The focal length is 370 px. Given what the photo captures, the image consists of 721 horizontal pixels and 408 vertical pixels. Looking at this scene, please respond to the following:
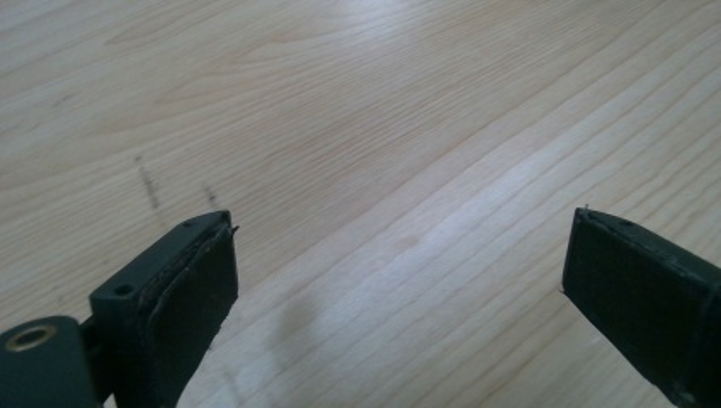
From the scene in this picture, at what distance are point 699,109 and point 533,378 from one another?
135 millimetres

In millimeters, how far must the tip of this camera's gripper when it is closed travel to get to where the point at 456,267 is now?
33

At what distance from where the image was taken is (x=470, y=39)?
0.587 feet

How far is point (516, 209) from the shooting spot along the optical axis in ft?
0.455

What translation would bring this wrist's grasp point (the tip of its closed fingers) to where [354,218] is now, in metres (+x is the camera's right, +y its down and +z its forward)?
(-0.012, -0.002, 0.028)

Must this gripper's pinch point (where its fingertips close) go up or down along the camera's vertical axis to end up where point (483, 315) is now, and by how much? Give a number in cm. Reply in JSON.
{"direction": "down", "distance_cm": 3.0}

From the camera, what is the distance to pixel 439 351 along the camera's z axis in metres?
0.119

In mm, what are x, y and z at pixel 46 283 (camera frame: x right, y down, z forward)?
(-117, 29, 136)

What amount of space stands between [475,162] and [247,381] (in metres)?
0.115

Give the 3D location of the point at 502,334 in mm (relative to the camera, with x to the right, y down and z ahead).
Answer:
(46, 42, 120)

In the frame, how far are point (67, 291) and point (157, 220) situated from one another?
0.128ft

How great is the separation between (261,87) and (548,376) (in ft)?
0.531

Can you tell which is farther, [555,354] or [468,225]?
[468,225]

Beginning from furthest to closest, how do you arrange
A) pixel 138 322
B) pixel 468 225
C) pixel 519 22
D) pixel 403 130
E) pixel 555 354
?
pixel 519 22 > pixel 403 130 > pixel 468 225 > pixel 555 354 > pixel 138 322

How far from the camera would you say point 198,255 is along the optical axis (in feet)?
0.245

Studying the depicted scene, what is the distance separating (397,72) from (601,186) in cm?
9.8

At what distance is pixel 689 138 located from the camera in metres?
0.148

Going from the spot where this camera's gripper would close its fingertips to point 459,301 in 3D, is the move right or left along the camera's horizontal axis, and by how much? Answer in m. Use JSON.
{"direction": "right", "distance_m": 0.024}

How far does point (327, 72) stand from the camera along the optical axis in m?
0.175

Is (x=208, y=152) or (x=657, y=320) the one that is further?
(x=208, y=152)

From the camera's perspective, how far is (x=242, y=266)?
5.32 inches

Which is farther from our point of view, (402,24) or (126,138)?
(402,24)

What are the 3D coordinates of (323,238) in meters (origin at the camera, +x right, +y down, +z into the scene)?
(-0.014, 0.013, 0.138)

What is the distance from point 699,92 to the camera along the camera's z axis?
0.157 meters

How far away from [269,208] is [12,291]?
9.8 cm

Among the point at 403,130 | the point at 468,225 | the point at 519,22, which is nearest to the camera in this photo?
the point at 468,225

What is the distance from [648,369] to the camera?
0.071 metres
